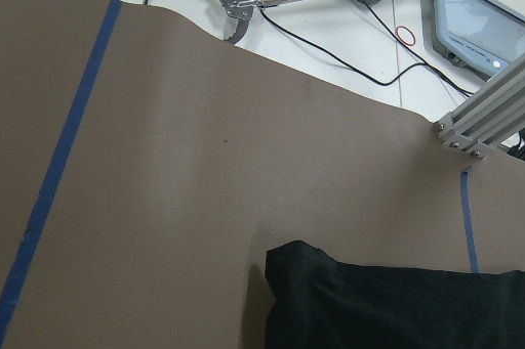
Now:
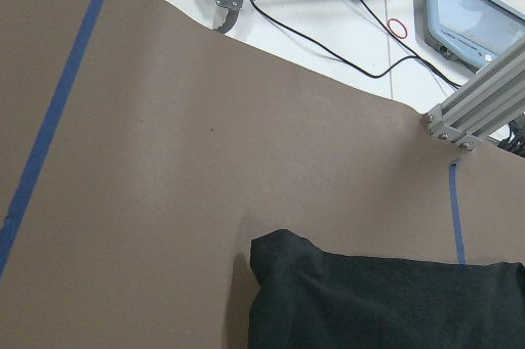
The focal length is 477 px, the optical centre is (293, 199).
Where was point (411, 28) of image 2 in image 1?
[419, 35]
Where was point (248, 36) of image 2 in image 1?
[258, 46]
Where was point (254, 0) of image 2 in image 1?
[264, 10]
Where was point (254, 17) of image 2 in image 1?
[264, 27]
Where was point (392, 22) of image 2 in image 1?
[400, 29]
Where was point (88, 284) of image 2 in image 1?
[107, 296]
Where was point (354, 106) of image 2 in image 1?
[365, 116]
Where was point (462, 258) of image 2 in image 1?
[475, 267]
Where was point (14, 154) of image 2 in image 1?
[33, 167]
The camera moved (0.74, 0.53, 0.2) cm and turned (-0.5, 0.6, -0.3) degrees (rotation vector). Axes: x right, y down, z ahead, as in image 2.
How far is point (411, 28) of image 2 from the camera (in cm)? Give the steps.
Match in image 1: (419, 35)
Lens distortion: small
Without the rotation = (419, 35) rotated by (0.5, -0.6, 0.3) degrees = (415, 31)
Shift in x = 415 - 411 = 4 px, too small to triangulate
Depth by eye ≈ 83.8 cm
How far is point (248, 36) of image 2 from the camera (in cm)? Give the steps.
Match in image 1: (258, 46)
Lens distortion: small
Without the rotation = (258, 46) rotated by (0.5, -0.6, 0.3) degrees = (254, 41)
Shift in x = 254 - 248 = 6 px, too small to triangulate
Depth by eye ≈ 64.6 cm
